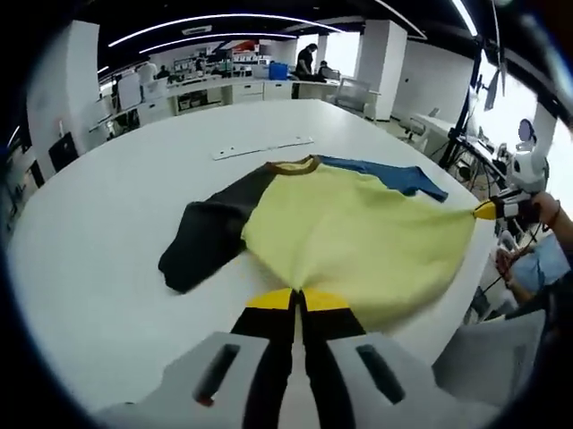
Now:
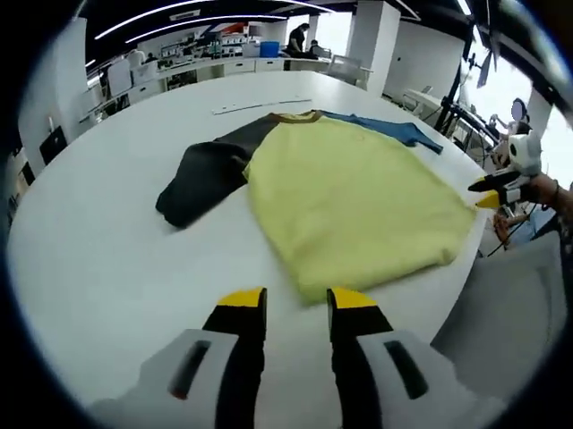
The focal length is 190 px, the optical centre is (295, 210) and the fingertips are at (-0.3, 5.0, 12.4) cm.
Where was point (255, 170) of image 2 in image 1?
[253, 231]
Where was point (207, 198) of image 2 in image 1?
[206, 264]
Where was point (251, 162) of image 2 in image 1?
[248, 223]
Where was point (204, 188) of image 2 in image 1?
[203, 252]
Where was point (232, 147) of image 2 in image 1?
[228, 209]
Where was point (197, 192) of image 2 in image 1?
[197, 256]
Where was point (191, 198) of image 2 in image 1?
[191, 262]
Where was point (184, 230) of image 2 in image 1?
[185, 294]
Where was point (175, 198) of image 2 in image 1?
[176, 261]
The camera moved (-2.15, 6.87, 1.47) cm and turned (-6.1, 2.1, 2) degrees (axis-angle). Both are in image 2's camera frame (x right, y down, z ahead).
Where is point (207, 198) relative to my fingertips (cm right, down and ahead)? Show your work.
Match in image 1: (206, 264)
Lens distortion: too large to triangulate
Estimated depth ≈ 20.9 cm
Right of the camera ≈ -10.5 cm
Down from the camera ≈ -1.4 cm
From the fingertips = (right, down, depth) - fingertips = (-10.5, -1.4, 20.9) - (-0.3, 5.0, 12.4) = (-10.2, -6.4, 8.5) cm
If I closed now, would that point be between the fingertips? no
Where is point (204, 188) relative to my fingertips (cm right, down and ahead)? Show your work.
Match in image 1: (203, 252)
Lens distortion: too large to triangulate
Estimated depth ≈ 21.3 cm
Right of the camera ≈ -11.1 cm
Down from the camera ≈ -2.7 cm
From the fingertips = (right, down, depth) - fingertips = (-11.1, -2.7, 21.3) - (-0.3, 5.0, 12.4) = (-10.8, -7.7, 8.9) cm
If I closed now, would that point be between the fingertips? no
